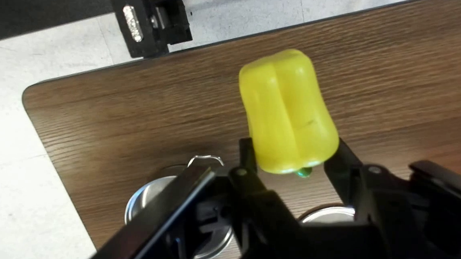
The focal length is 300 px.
The yellow pepper width? (in centimetres) Return JSON. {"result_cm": 4.1}
Longest visible extent of the yellow pepper? (in centimetres) Return JSON. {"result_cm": 6.6}
For my depth test, please say which of the black bracket and the yellow pepper is the farther object. Return JSON. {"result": "black bracket"}
